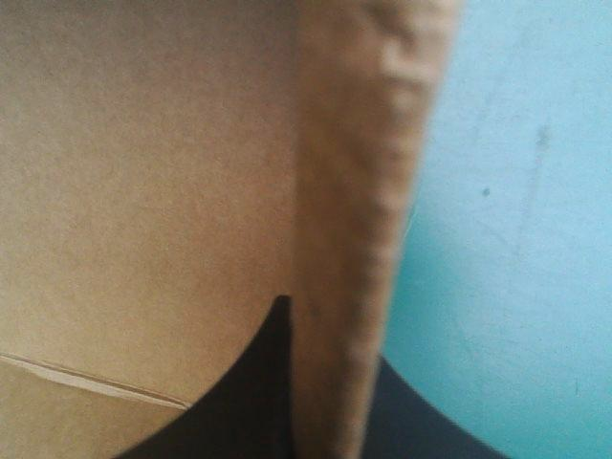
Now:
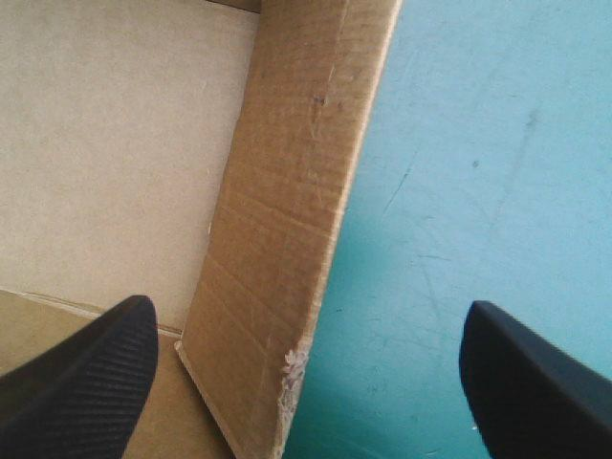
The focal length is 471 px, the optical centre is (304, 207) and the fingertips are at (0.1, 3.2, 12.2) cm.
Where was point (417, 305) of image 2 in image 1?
[448, 348]
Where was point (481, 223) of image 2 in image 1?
[503, 252]
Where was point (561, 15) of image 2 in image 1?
[556, 25]
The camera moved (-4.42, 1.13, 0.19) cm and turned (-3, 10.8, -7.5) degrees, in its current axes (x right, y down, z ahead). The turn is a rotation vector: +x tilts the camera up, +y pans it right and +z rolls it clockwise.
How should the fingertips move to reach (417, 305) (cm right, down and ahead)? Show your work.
Same point in image 1: (448, 348)
Lens distortion: small
With the camera's turn undone = (448, 348) rotated by (3, -10.8, 7.5) degrees = (337, 328)
Parallax in x = 337 − 417 = -80 px
Pixels from centre = 337 − 304 = 33 px
Depth = (focal length × move right − pixels from centre × move ahead) / parallax = (471 × (-4.42) − 33 × 0.19) / (-80) = (-2081.82 − 6.27) / (-80) = -2088.09 / (-80) = 26.1 cm
Right of the camera = (x − centre x) × depth / focal length = (417 − 304) × 26.1 / 471 = 6.3 cm
Down from the camera = (y − centre y) × depth / focal length = (305 − 207) × 26.1 / 471 = 5.4 cm
From the fingertips = (right, down, depth) − fingertips = (6.3, 5.4, 26.1) − (0.1, 3.2, 12.2) = (6.2, 2.2, 13.9) cm
Would the fingertips close on that exact spot? no
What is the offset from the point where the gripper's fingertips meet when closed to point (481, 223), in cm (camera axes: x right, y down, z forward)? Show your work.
Same point in image 1: (503, 252)
Lens distortion: small
With the camera's turn undone = (503, 252) rotated by (3, -10.8, 7.5) degrees = (399, 244)
Parallax in x = 399 − 481 = -82 px
Pixels from centre = 399 − 304 = 95 px
Depth = (focal length × move right − pixels from centre × move ahead) / parallax = (471 × (-4.42) − 95 × 0.19) / (-82) = (-2081.82 − 18.05) / (-82) = -2099.87 / (-82) = 25.6 cm
Right of the camera = (x − centre x) × depth / focal length = (481 − 304) × 25.6 / 471 = 9.6 cm
Down from the camera = (y − centre y) × depth / focal length = (223 − 207) × 25.6 / 471 = 0.9 cm
From the fingertips = (right, down, depth) − fingertips = (9.6, 0.9, 25.6) − (0.1, 3.2, 12.2) = (9.5, -2.3, 13.4) cm
Would the fingertips close on that exact spot? no
